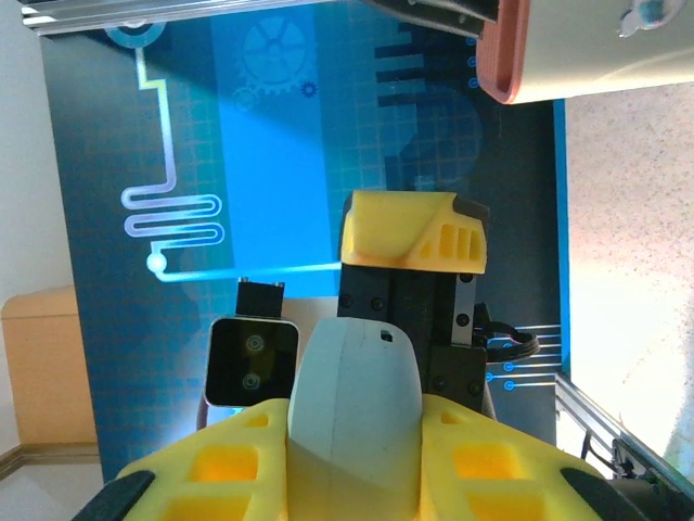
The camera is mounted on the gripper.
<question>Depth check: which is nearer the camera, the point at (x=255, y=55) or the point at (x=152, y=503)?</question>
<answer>That's the point at (x=152, y=503).</answer>
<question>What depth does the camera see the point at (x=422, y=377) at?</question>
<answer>The depth is 18.8 cm.</answer>
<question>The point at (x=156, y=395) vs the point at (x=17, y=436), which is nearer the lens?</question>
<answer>The closer one is the point at (x=156, y=395).</answer>
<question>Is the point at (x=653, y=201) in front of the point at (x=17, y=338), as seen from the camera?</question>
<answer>yes</answer>
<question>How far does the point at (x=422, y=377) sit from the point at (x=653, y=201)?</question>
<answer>Around 43.5 cm.</answer>
